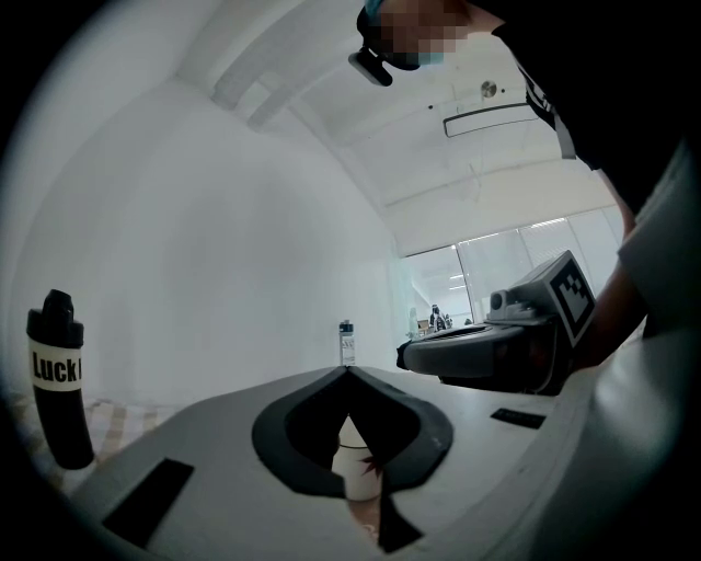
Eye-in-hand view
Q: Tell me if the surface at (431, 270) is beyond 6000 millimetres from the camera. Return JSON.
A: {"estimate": false}
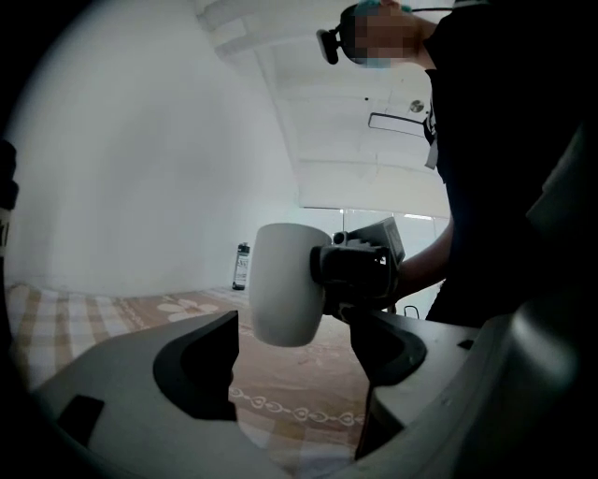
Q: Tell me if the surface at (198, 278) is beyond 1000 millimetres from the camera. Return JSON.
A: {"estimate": false}
